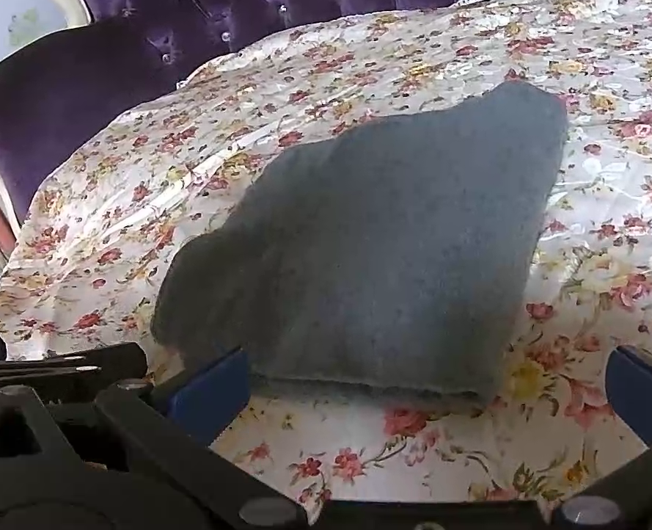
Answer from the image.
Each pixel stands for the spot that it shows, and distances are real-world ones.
The distance of the point at (489,343) from the point at (650,159) is about 0.18 m.
Along the camera's viewing axis, the point at (26,5) is 0.84 m out.
In camera coordinates, the point at (289,60) has a depth of 0.70 m.
Comparing the point at (489,343) with the point at (96,346), the object at greater depth is the point at (96,346).
The point at (253,264) has a depth from the camera of 0.30 m.
The front-to-back separation from the point at (454,322) back to the point at (650,159) is 0.07 m.
